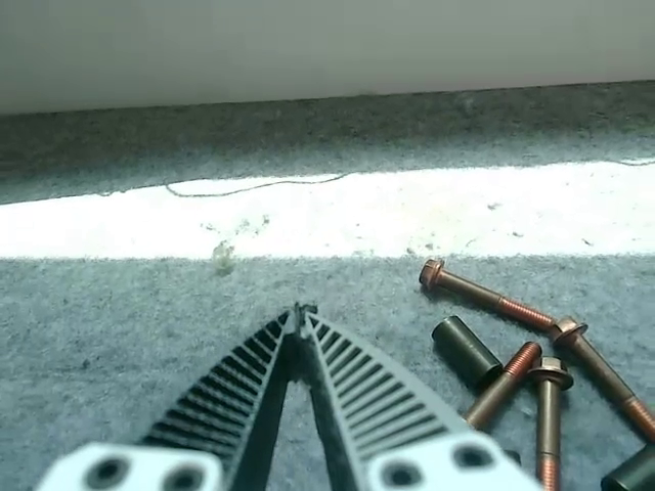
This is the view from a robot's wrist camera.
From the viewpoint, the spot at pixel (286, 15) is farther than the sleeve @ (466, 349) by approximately 0.177 meters.
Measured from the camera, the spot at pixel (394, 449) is 0.078 meters away.
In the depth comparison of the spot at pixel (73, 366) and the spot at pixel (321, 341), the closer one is the spot at pixel (321, 341).
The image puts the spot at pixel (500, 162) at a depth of 0.365 meters.
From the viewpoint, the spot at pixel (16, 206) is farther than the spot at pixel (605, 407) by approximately 0.140 meters.
